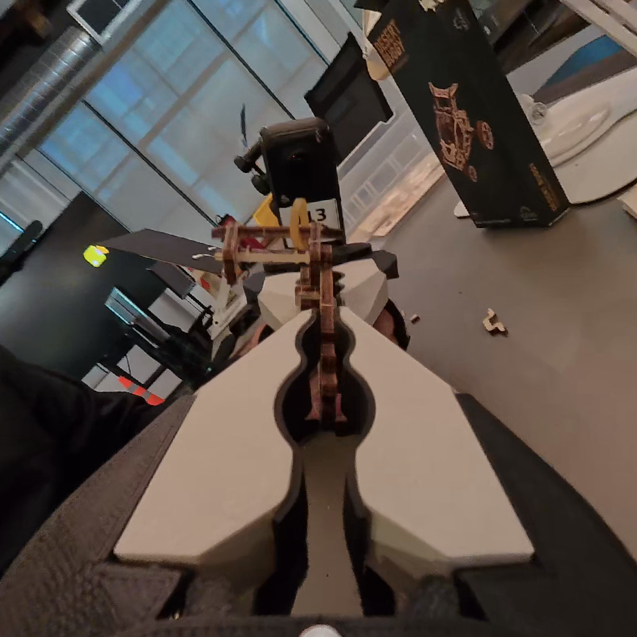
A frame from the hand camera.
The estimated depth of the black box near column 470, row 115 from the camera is 31 cm.
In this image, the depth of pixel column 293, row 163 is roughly 28 cm.
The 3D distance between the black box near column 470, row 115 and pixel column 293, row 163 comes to 13 cm.
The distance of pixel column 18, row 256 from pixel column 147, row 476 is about 415 cm.
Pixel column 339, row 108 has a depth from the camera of 187 cm.
